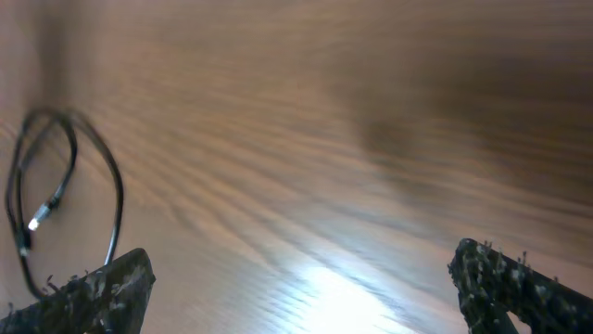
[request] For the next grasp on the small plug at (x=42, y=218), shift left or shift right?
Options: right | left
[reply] left
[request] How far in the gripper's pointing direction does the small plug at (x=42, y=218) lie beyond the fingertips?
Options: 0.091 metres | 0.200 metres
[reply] 0.200 metres
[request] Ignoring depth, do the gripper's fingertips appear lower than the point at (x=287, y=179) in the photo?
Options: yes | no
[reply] yes
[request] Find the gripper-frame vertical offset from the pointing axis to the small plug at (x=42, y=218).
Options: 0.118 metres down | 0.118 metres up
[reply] 0.118 metres down
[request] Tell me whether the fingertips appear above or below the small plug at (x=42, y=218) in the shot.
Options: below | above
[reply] below
